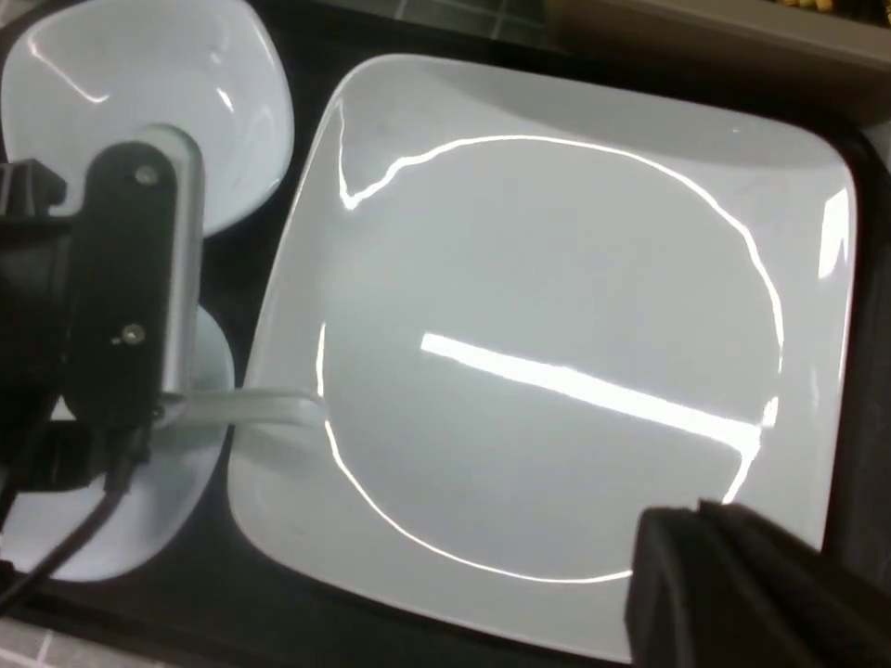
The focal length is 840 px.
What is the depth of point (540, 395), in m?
0.360
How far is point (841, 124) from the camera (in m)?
0.378
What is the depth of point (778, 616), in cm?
8.5
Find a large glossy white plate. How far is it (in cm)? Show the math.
Location: (561, 290)
Endpoints: (263, 306), (838, 417)
Size in the image = √((838 − 263)² + (417 − 306)²) = 586 px
Physical size ≈ 24.2 cm
Depth = focal length × physical size ÷ size in the image = 840 × 24.2 ÷ 586 = 34.7 cm
